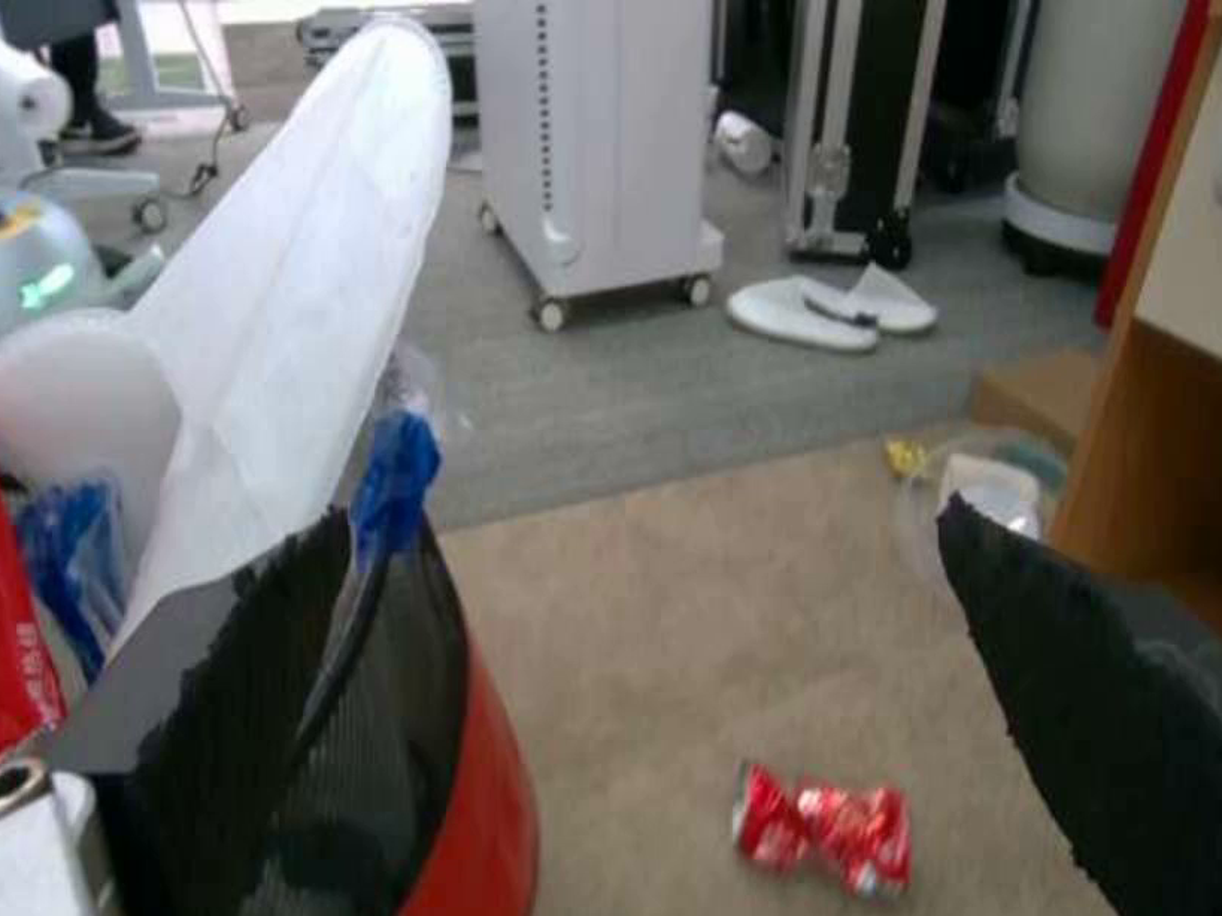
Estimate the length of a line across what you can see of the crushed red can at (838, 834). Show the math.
True span ≈ 12.7 cm
Endpoints: (733, 816), (908, 847)
Span in pixels = sqrt((908 - 733)^2 + (847 - 816)^2) = 178 px
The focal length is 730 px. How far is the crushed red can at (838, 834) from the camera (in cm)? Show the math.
Distance = focal length * true span / span in pixels = 730 * 12.7 / 178 = 52.1 cm
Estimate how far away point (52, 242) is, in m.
0.945
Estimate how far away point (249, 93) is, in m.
2.654
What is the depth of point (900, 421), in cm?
104.8
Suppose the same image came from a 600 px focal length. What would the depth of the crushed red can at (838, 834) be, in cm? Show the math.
Distance = focal length * true span / span in pixels = 600 * 12.7 / 178 = 42.8 cm
